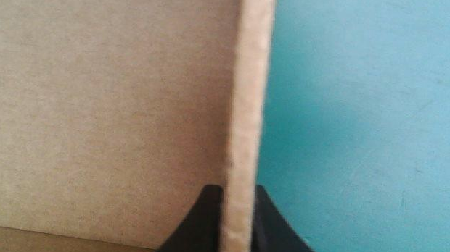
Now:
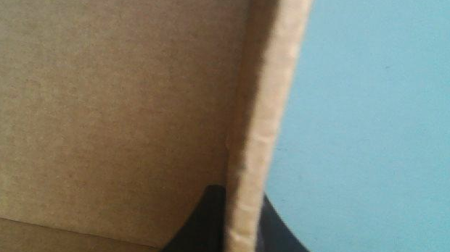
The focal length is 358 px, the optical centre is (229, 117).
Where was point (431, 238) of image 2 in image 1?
out of view
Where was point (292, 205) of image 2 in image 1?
[404, 173]
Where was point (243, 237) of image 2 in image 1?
moved
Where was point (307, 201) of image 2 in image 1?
[433, 171]
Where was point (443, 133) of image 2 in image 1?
out of view
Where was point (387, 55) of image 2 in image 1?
out of view
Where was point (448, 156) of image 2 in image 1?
out of view
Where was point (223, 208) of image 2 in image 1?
on the gripper
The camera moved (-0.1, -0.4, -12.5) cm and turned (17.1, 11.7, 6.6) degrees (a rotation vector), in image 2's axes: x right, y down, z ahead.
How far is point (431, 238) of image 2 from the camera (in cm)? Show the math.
Same point in image 1: out of view, so can't triangulate
Estimated depth ≈ 29.0 cm
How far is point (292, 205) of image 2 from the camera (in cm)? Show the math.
Same point in image 1: (404, 173)
Lens distortion: small
Corrected for the turn = (404, 173) rotated by (-17.1, -11.7, -6.6) degrees = (342, 265)
Disparity in y = 265 - 205 = 60 px
Pixels from centre = 265 - 117 = 148 px
Depth = (focal length * move down - pixels from centre * move ahead) / disparity = (358 * (-0.4) - 148 * (-12.5)) / 60 = (-143.2 - (-1850)) / 60 = 1706.8 / 60 = 28.4 cm
